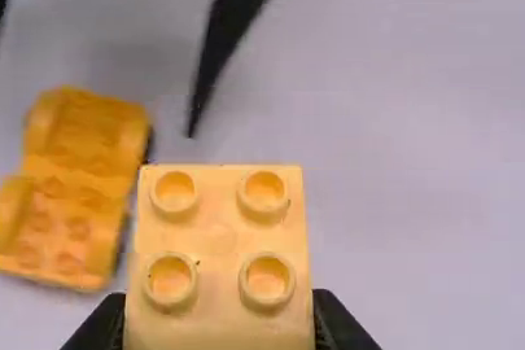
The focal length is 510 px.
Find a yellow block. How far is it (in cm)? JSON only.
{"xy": [218, 342], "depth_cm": 8.1}
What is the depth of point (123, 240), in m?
0.246
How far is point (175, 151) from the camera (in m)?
0.277
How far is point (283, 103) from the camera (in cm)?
30.7
